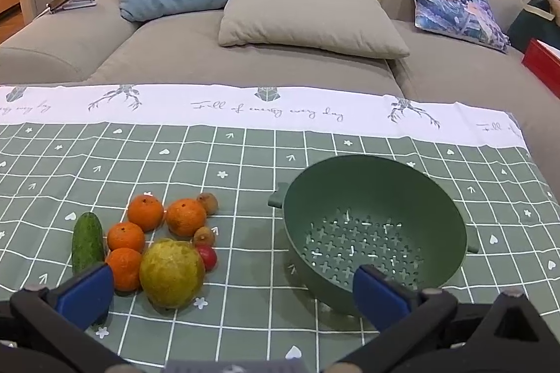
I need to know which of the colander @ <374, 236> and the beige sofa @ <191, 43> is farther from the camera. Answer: the beige sofa
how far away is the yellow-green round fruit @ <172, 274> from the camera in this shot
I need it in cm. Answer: 33.3 cm
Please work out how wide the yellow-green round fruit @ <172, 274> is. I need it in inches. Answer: 2.5 in
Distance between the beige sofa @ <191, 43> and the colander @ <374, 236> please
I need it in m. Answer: 0.673 m
